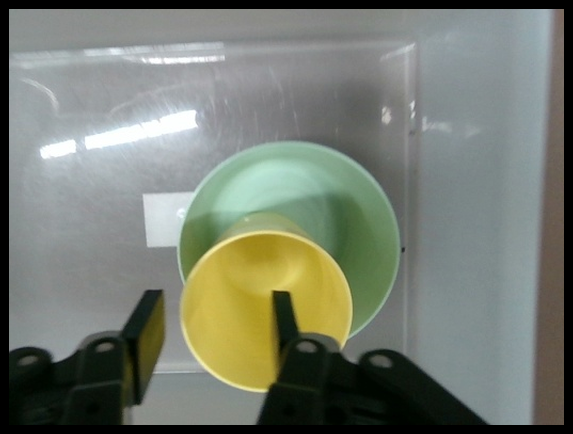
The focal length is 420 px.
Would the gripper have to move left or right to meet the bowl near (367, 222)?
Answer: I'm going with right.
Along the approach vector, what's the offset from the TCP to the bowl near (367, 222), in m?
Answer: Close to 0.082 meters.
